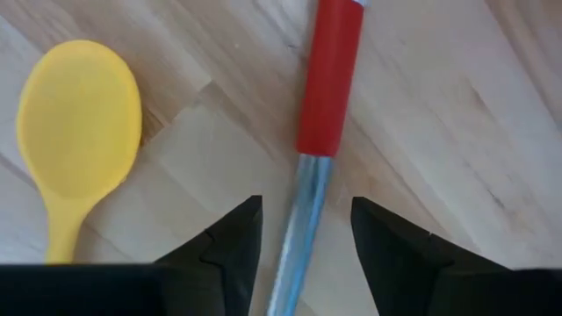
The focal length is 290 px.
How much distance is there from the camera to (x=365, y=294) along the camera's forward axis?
150 millimetres

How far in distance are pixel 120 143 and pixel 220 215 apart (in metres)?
0.05

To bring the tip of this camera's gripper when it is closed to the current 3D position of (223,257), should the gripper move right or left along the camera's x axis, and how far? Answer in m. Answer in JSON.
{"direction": "left", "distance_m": 0.023}

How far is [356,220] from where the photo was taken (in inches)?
3.83

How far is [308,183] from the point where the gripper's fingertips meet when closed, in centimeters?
1.9

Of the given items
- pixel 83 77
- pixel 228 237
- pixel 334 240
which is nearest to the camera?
pixel 228 237

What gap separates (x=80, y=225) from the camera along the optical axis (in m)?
0.12

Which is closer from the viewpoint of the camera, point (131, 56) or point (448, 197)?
point (131, 56)

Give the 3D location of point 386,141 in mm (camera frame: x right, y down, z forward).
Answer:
(49, -8, 134)

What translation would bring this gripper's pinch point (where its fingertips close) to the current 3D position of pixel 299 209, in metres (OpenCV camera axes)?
(-0.002, 0.004, 0.020)

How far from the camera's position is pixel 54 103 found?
4.23 inches

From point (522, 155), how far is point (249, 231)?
145 millimetres

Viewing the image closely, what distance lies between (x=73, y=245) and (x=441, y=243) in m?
0.14

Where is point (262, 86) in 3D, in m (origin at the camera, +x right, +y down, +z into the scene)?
(-0.009, -0.032, 0.125)

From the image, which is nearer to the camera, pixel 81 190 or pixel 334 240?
pixel 81 190

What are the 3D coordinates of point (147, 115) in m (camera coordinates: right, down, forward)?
(-0.058, -0.019, 0.123)

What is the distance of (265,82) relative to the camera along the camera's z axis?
124 mm

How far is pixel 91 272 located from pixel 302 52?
0.11 m

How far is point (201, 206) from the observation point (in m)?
0.13

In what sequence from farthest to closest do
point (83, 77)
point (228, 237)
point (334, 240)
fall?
1. point (334, 240)
2. point (83, 77)
3. point (228, 237)

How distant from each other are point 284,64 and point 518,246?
15.6 cm

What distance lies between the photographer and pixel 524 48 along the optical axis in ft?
0.43

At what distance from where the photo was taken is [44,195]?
4.47 inches

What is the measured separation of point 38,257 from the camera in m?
0.13

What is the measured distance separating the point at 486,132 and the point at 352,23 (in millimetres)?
87

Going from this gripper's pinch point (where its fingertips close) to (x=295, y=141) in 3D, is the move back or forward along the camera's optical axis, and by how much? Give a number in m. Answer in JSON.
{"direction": "forward", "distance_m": 0.022}

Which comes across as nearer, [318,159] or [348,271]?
[318,159]
